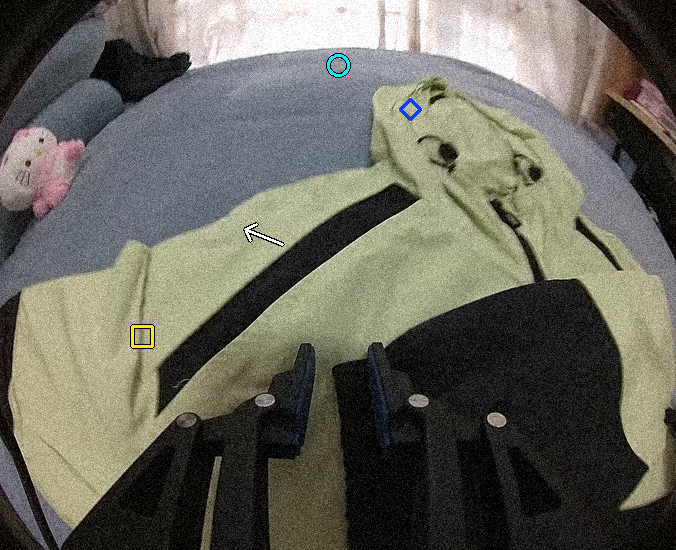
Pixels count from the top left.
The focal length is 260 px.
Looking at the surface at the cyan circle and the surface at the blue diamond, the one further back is the surface at the cyan circle.
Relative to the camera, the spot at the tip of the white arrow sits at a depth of 15.6 cm.
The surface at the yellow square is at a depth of 11.7 cm.
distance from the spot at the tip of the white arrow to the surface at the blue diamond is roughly 22.3 cm
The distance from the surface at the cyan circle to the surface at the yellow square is 59.3 cm.
